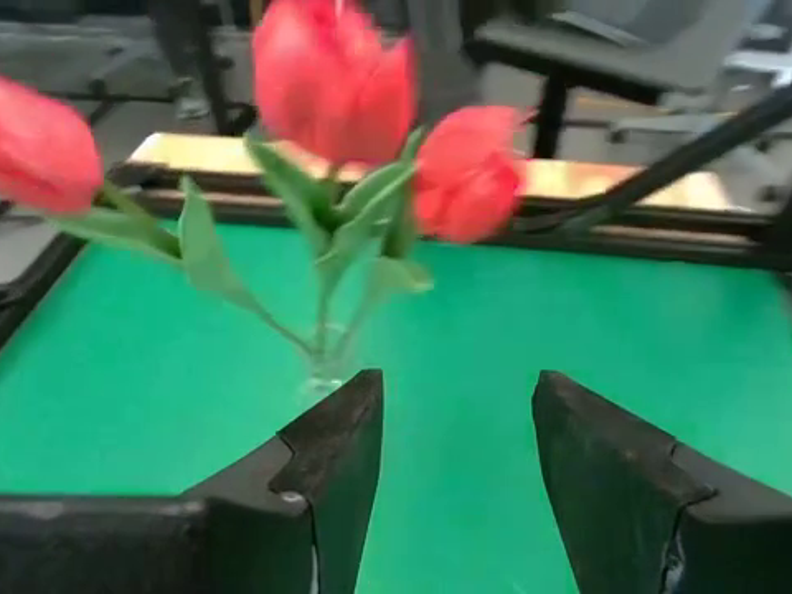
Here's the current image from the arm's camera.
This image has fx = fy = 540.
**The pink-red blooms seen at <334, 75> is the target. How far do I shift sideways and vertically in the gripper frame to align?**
left by 1.2 in / up by 2.5 in

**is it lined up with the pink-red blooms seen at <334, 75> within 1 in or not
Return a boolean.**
false

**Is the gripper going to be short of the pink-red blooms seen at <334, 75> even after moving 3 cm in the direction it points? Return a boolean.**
true

